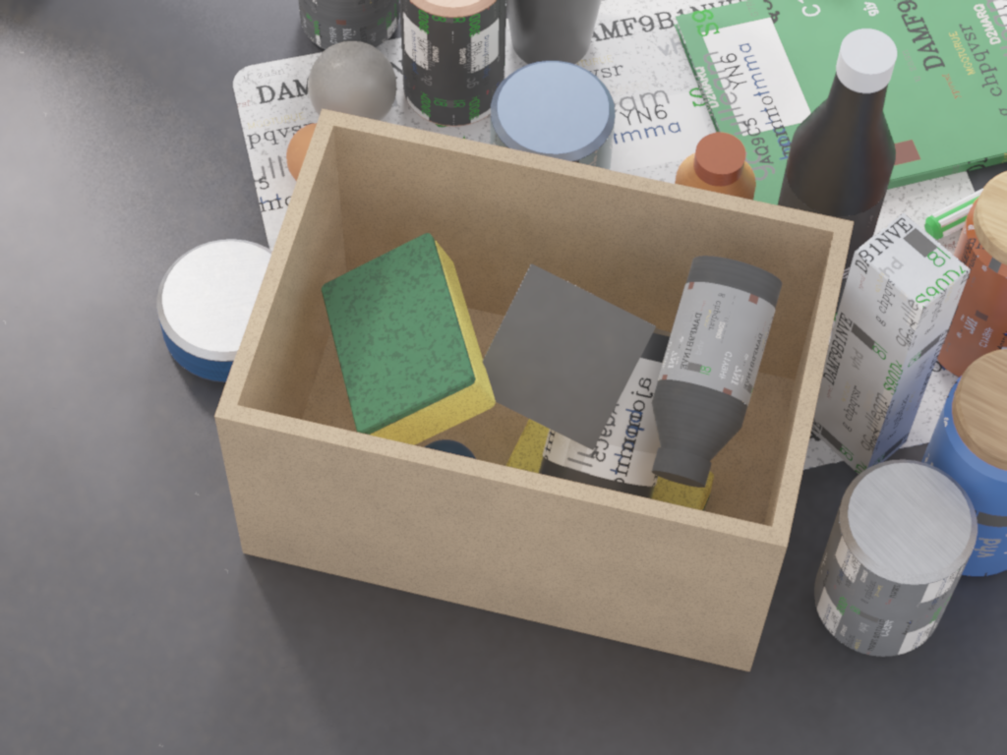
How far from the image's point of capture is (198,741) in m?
1.27

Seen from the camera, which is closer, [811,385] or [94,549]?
[811,385]

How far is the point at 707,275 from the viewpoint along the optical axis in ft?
4.00

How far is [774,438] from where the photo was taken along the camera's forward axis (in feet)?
4.47

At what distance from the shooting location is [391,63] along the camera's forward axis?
149.4 centimetres

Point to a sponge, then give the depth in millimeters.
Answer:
(406, 344), 1226 millimeters

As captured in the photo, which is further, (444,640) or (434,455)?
(444,640)

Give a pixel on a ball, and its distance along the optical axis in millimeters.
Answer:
[353,81], 1422 millimeters

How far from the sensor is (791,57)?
1489 mm

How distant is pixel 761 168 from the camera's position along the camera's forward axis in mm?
1447

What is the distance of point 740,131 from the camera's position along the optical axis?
4.791 feet

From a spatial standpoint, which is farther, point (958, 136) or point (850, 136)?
point (958, 136)

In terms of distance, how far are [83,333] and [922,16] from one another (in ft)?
1.92

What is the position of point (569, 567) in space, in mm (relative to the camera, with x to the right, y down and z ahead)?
(36, 103, 1230)

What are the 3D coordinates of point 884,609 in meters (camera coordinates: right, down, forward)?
(0.207, 0.126, 1.238)

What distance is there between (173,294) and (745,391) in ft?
1.20

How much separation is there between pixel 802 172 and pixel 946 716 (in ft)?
1.04

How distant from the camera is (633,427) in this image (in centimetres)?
124.4

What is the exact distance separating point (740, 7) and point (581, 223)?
29.3 centimetres
